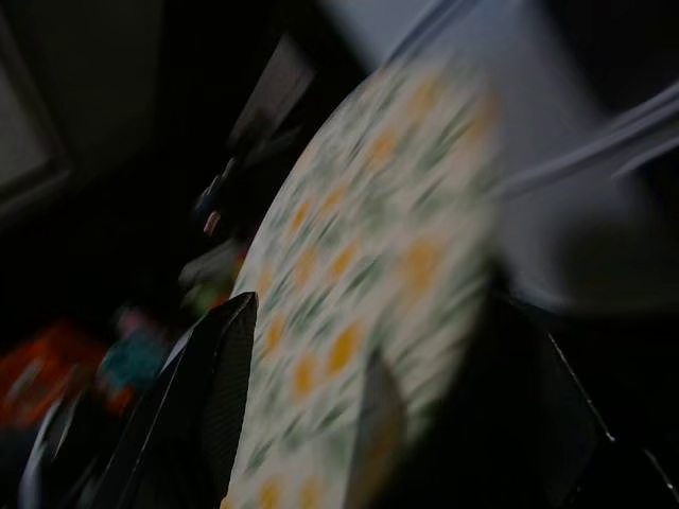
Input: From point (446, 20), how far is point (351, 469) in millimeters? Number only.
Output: 226
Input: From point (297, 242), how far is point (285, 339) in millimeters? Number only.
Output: 57
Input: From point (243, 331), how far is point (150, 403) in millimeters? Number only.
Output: 28
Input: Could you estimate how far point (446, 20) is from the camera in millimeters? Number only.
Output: 234
